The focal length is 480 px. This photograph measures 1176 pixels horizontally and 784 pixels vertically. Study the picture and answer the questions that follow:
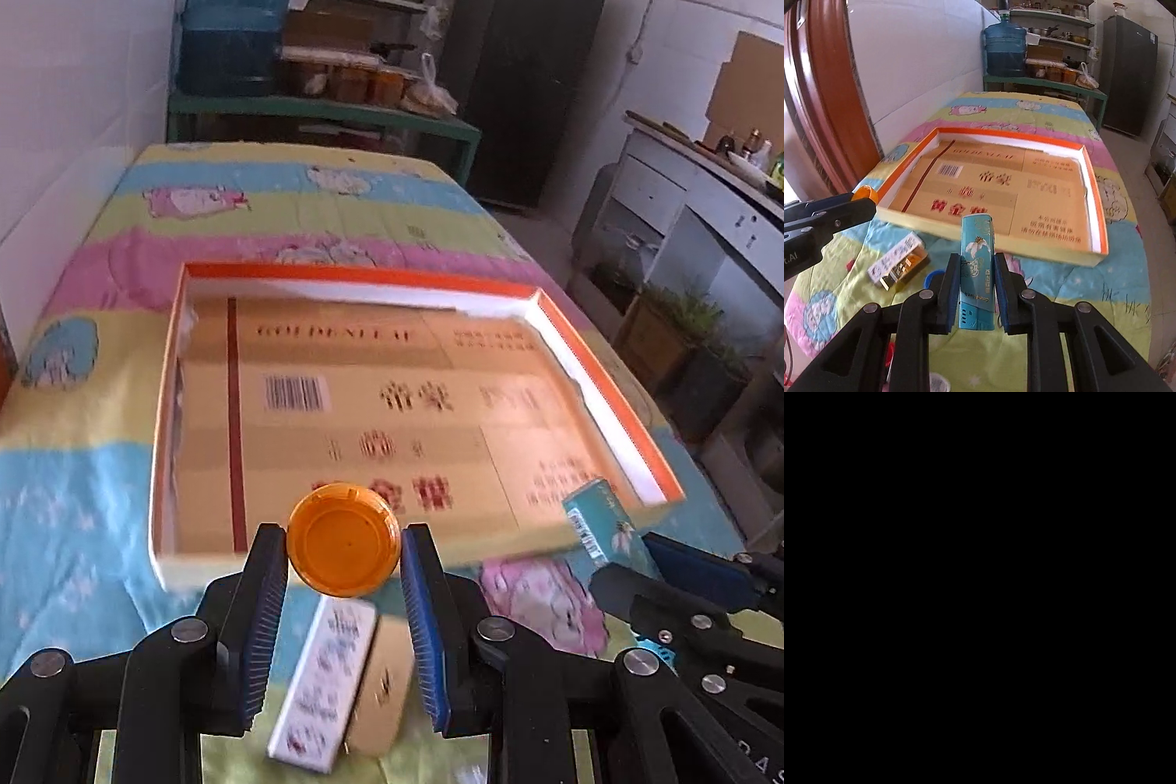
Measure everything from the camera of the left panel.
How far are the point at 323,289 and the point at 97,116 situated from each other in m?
0.342

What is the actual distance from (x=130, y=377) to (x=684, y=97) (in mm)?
2353

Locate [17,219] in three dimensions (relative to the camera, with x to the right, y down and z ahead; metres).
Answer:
(-0.246, -0.121, 0.233)

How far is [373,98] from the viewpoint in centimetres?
111.4

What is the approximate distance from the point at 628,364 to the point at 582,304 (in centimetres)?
33.7

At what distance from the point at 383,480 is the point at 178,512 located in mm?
108

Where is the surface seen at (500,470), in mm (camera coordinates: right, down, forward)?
(66, 46, 281)

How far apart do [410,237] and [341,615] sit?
417 mm

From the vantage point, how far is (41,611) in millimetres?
152

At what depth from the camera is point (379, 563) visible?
121 mm

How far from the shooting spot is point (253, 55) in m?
0.932

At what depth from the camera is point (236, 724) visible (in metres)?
0.060

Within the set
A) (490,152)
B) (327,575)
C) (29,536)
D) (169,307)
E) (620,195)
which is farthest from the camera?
(490,152)

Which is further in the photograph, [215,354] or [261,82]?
[261,82]

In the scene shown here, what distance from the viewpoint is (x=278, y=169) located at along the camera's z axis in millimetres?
589

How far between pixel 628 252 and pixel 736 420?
0.727m

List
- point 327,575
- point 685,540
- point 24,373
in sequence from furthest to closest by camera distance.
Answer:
point 685,540, point 24,373, point 327,575

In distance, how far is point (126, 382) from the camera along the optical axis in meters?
0.258

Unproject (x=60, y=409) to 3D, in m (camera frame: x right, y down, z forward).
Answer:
(-0.191, 0.008, 0.231)

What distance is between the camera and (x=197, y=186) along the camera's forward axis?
0.506 meters

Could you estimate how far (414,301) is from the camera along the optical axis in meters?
0.385

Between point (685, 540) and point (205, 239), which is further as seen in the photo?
point (205, 239)

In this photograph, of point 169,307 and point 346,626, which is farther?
point 169,307
